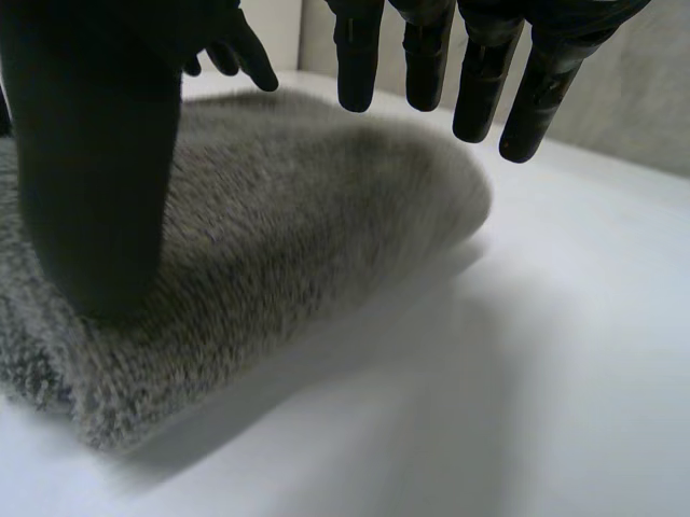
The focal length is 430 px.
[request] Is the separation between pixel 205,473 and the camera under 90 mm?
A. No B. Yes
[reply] A
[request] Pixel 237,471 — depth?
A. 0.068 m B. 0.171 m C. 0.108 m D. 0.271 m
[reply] B
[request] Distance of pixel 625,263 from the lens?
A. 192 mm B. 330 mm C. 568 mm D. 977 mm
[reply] B
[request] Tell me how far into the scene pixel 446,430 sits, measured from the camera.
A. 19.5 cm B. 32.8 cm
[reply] A
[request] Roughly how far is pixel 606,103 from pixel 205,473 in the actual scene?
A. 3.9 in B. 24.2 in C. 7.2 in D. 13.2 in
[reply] B
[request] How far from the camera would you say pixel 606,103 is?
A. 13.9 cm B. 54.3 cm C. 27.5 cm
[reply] B
